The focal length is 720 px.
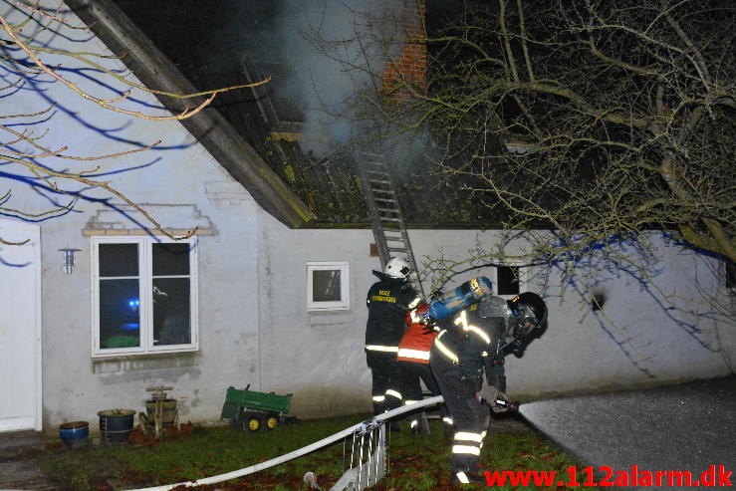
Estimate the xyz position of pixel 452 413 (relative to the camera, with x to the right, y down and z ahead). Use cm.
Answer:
(79, 158, 675)

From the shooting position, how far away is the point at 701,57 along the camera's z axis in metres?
7.05

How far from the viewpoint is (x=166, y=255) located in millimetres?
9773

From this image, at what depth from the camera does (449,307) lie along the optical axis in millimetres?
6676

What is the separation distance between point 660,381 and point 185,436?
341 inches

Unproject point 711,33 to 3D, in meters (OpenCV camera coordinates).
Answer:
(4.28, -2.64, 8.96)

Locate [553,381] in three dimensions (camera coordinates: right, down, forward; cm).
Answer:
(310, 229, 1205)

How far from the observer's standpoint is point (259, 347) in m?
10.1

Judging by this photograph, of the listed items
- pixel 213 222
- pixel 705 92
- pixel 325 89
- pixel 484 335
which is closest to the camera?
pixel 484 335

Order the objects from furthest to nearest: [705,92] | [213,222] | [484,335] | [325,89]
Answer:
1. [325,89]
2. [213,222]
3. [705,92]
4. [484,335]

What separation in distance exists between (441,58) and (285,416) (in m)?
7.20

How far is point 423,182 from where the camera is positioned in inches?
450

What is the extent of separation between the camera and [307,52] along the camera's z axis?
12070mm

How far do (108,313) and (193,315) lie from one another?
3.61ft

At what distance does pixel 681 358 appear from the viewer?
44.0 feet

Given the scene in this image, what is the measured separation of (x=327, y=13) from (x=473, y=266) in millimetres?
4994

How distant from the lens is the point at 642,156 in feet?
26.3

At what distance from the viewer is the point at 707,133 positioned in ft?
26.2

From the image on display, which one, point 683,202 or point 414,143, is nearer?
point 683,202

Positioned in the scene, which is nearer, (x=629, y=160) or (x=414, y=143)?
(x=629, y=160)

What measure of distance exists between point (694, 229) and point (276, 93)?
21.2ft

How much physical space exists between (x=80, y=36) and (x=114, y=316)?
365 centimetres

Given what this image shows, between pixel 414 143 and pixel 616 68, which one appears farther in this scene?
pixel 414 143
